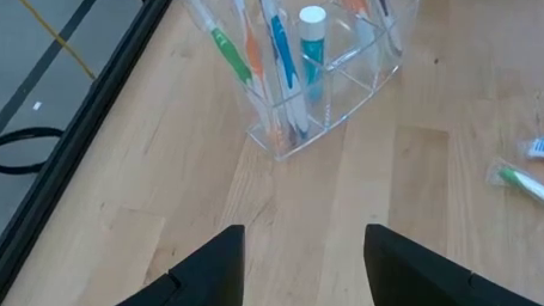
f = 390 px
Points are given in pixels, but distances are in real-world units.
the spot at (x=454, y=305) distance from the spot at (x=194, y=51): 438 mm
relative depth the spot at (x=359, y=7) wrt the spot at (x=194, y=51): -103 mm
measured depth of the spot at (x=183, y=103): 413 mm
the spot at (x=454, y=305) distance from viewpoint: 62 mm
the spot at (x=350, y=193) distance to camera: 339 mm
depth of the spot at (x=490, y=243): 303 mm
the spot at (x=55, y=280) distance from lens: 315 mm
